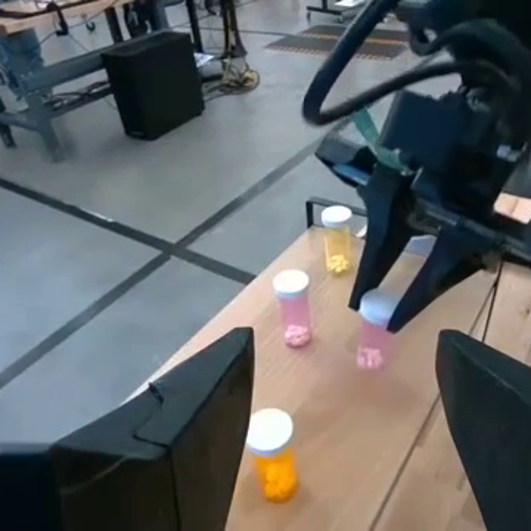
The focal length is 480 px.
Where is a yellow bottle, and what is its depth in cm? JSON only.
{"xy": [270, 421], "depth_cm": 26.1}
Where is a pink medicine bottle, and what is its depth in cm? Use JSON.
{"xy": [289, 282], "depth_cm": 35.2}
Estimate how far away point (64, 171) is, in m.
3.021
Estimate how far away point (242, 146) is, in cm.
313.1
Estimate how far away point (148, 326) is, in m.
1.863
